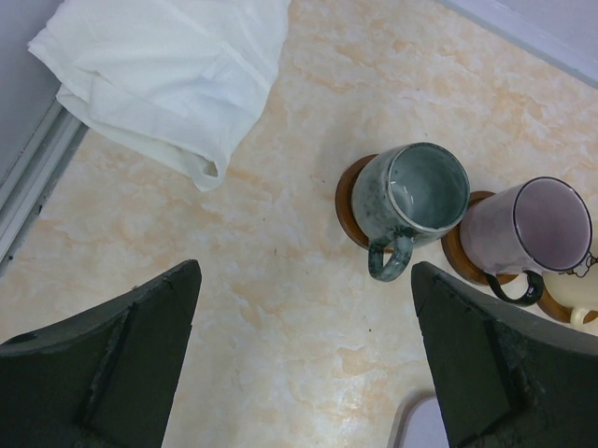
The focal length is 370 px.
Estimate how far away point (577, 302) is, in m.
0.393
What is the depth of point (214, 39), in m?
0.363
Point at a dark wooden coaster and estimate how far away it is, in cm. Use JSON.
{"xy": [458, 259], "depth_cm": 39.8}
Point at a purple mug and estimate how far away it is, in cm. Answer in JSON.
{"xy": [530, 229], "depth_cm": 40.0}
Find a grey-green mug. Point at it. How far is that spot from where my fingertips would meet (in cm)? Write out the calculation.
Where the fingertips would meet: at (306, 271), depth ≈ 14.9 cm
Grey-green mug: at (409, 196), depth ≈ 38.9 cm
Forward = object depth - fingertip depth = 38.9 - 14.9 = 24.0 cm
Right of the fingertips ≈ 11.2 cm
Down from the fingertips ≈ -4.9 cm
Distance = √(forward² + right² + down²) = √(24.0² + 11.2² + (-4.9)²) = 26.9 cm
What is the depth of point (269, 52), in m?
0.382
